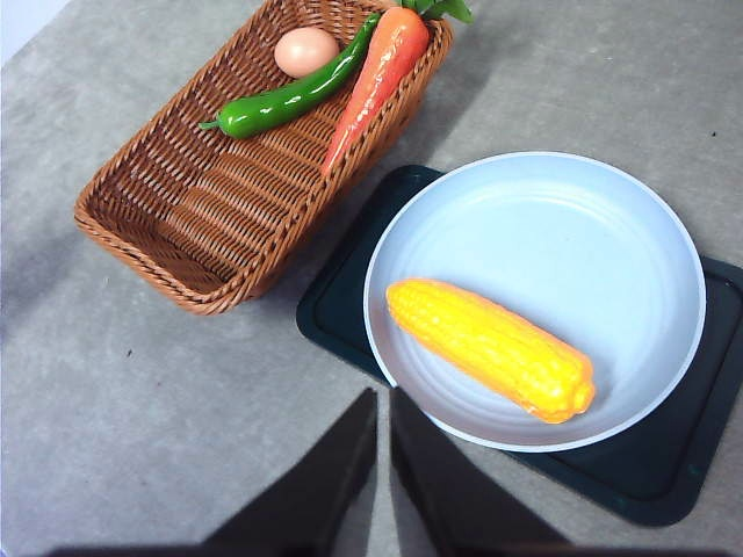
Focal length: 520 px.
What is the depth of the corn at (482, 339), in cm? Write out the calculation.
True size ≈ 13.3 cm
Edge pixels: (391, 286), (590, 402)
Size in the image = √((590 − 391)² + (402 − 286)²) = 230 px
Distance from the camera = focal length × true size ÷ size in the image = 520 × 13.3 ÷ 230 = 30.1 cm
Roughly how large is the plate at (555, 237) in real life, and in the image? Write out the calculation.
True size ≈ 19.5 cm
Edge pixels: (363, 301), (705, 301)
Size in the image = 705 − 363 = 342 px
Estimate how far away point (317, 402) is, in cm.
35.0
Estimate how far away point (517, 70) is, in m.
0.44
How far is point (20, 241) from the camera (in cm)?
50.6
